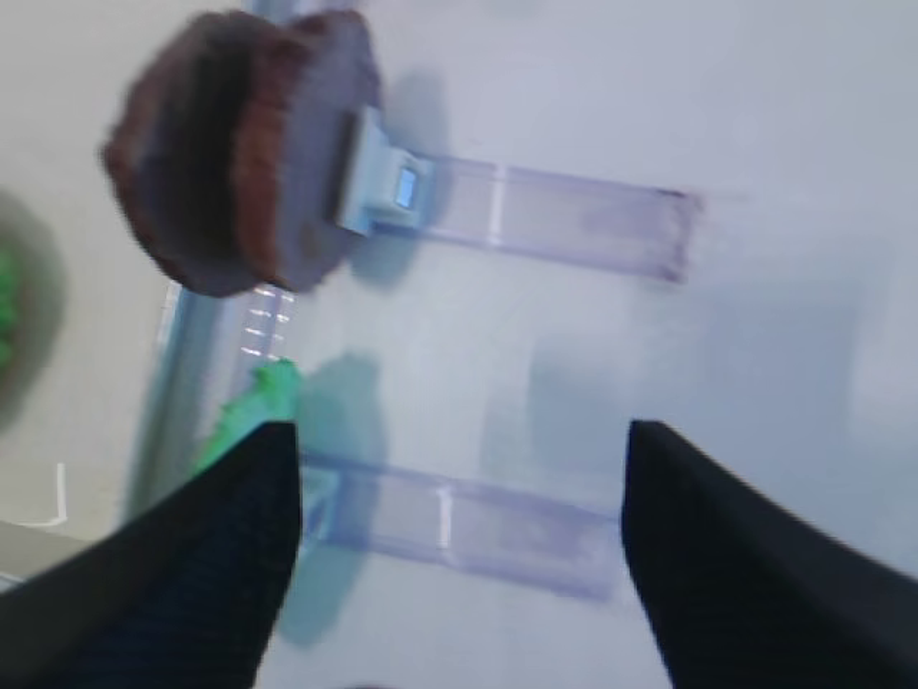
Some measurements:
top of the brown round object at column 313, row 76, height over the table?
3.7 inches
